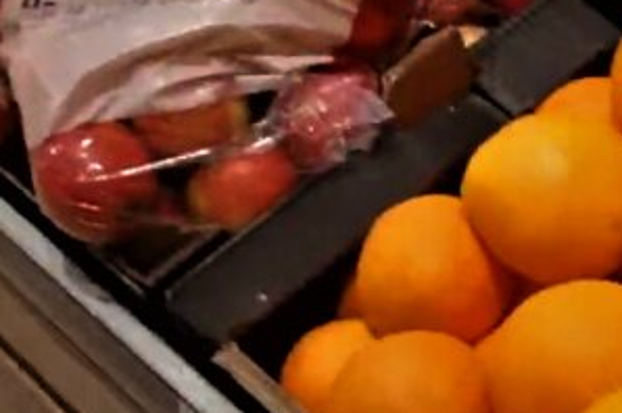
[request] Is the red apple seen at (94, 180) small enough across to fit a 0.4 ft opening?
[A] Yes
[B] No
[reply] A
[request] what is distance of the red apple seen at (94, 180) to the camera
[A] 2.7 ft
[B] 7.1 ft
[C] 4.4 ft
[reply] C
